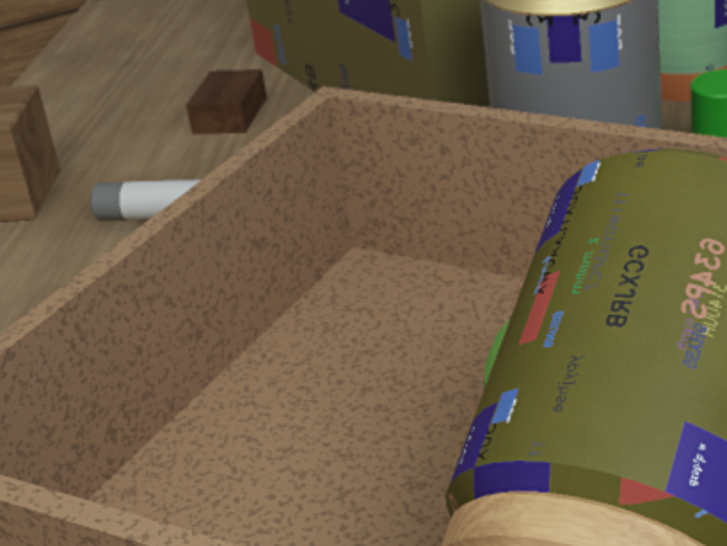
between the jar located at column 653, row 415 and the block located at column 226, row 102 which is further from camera block
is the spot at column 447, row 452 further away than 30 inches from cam No.
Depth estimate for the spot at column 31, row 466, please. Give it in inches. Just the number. 19.3
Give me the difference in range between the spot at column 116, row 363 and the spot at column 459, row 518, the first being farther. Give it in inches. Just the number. 6.1
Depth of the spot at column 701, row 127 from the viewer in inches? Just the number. 25.2
